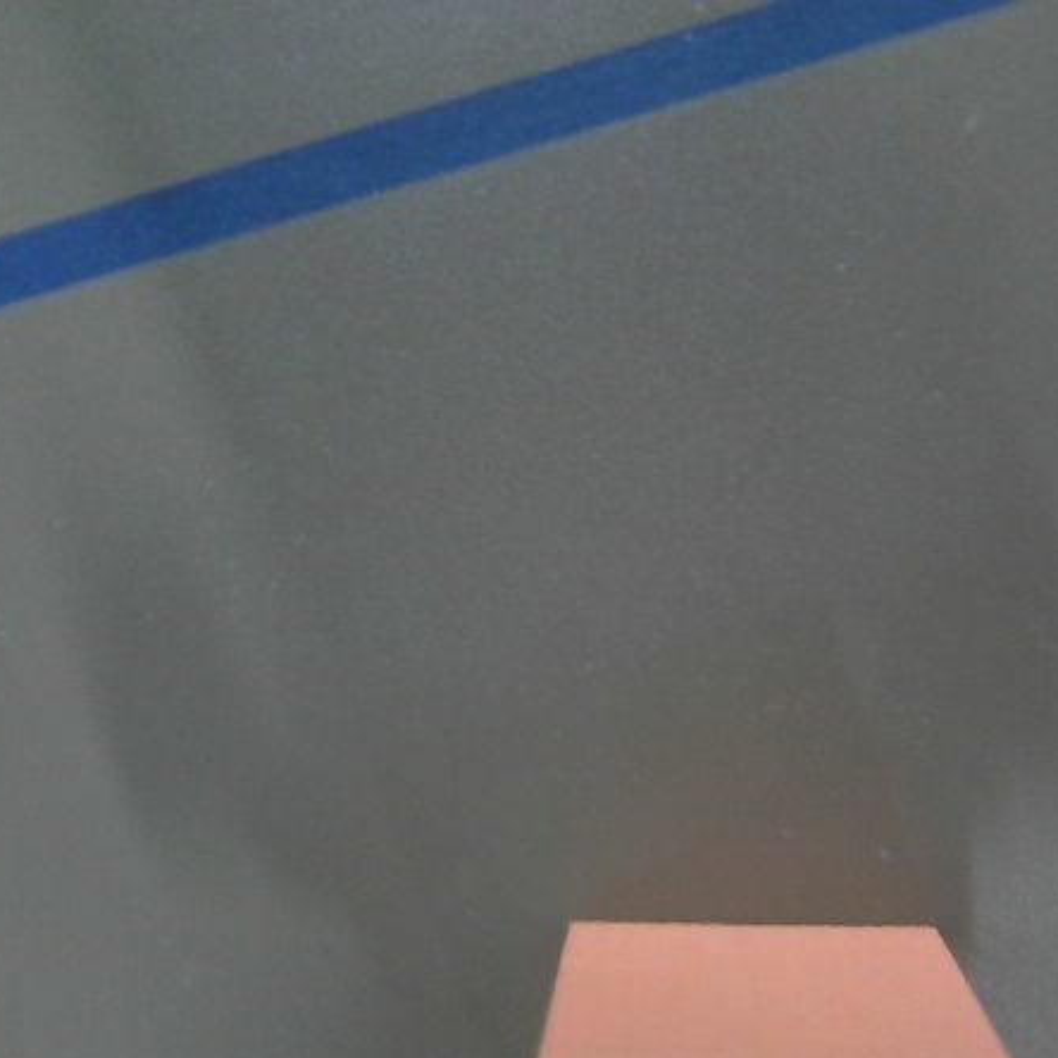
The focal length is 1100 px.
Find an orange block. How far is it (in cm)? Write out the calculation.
Pixel: (692, 1035)
Edges: (546, 1032), (994, 1032)
Span in the image = 994 - 546 = 448 px
Actual span ≈ 6.1 cm
Depth = focal length × actual span / span in the image = 1100 × 6.1 / 448 = 15.0 cm
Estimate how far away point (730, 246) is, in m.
0.173
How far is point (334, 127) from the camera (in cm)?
17.1
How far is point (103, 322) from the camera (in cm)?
17.5
